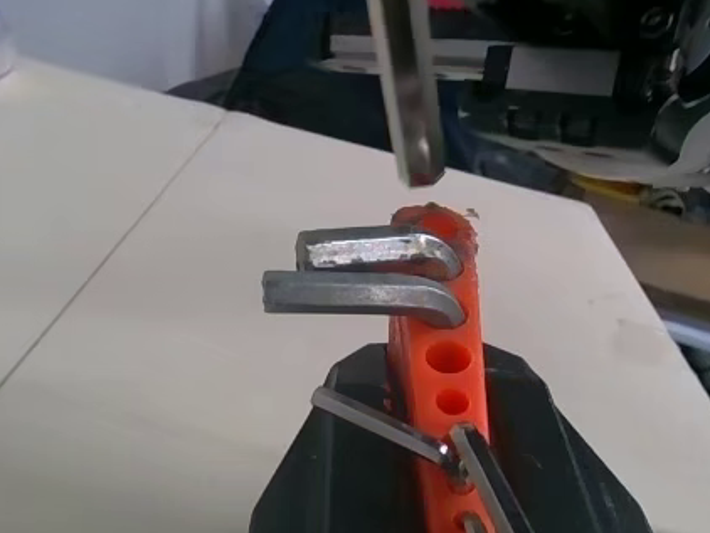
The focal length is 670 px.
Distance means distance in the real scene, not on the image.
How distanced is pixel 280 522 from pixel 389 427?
15 millimetres

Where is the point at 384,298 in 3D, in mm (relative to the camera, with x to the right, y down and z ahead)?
(3, 3, 67)

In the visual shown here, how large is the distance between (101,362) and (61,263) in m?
0.087

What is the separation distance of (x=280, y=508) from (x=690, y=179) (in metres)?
0.182

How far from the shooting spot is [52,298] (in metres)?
0.332

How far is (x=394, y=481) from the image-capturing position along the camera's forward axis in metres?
0.064

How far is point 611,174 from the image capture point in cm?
14.1

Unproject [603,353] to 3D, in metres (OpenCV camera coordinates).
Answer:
(0.163, 0.058, 0.428)

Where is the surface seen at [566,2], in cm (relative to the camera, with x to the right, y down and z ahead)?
(3.1, -3.8, 9.8)

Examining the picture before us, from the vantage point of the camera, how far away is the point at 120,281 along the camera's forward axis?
360mm

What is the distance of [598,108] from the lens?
0.362ft

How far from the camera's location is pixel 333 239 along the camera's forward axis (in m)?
0.070

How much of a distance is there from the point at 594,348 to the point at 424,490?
15.76 inches

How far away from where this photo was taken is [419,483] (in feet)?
0.213

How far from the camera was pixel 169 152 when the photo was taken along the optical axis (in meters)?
0.524

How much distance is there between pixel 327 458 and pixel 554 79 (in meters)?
0.076

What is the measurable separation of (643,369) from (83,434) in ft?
1.116

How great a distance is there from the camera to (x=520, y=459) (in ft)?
0.215
